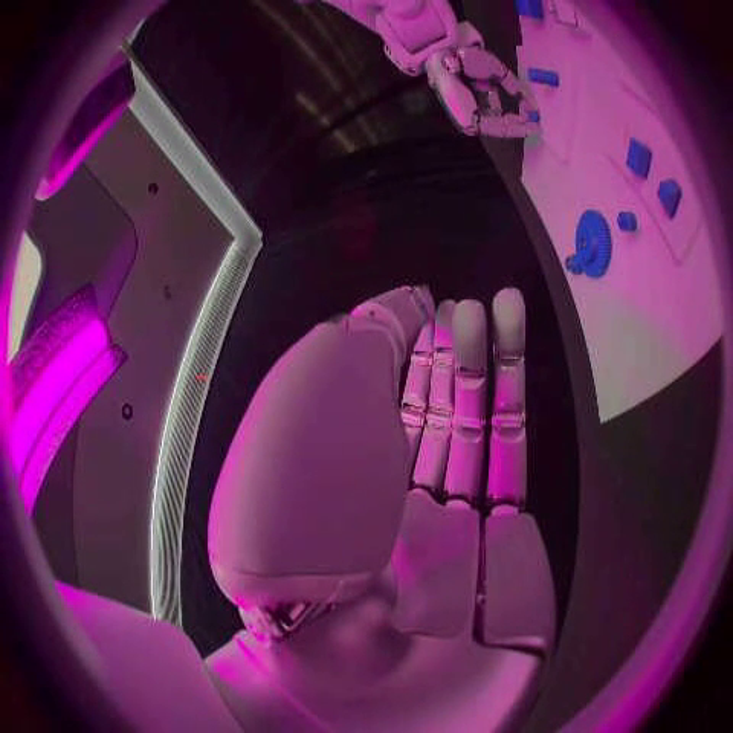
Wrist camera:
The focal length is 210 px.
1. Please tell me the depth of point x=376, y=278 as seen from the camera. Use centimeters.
It's about 91.6 cm away.
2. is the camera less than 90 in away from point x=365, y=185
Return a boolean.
True
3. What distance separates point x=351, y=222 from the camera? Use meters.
I'd say 1.130 m.
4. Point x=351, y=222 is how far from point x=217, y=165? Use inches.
About 58.6 in.
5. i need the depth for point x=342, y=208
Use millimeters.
It's about 1223 mm away.
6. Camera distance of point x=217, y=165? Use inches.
Looks like 49.1 in.
